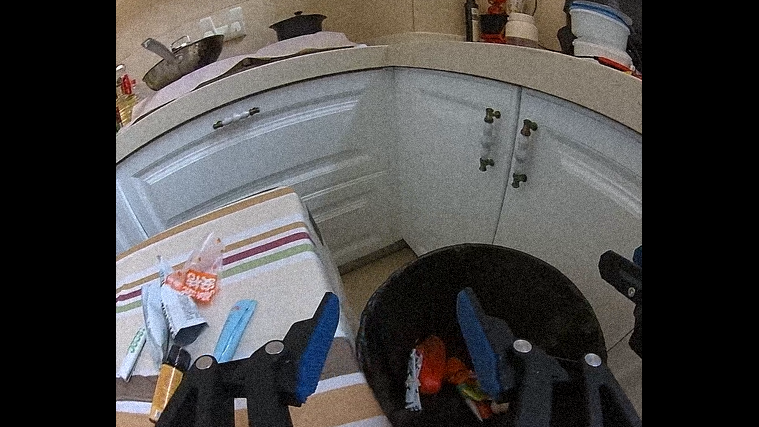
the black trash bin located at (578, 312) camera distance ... 220 mm
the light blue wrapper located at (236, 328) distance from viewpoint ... 156 mm
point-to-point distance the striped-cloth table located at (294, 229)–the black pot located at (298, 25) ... 766 mm
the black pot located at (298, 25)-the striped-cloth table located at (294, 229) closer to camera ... the striped-cloth table
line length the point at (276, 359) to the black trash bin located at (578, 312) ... 319 mm
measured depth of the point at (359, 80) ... 600 mm
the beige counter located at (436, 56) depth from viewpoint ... 431 mm
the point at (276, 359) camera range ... 68 mm
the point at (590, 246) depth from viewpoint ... 284 mm
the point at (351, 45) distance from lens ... 578 mm
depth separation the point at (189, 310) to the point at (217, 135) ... 345 mm
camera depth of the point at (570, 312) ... 231 mm
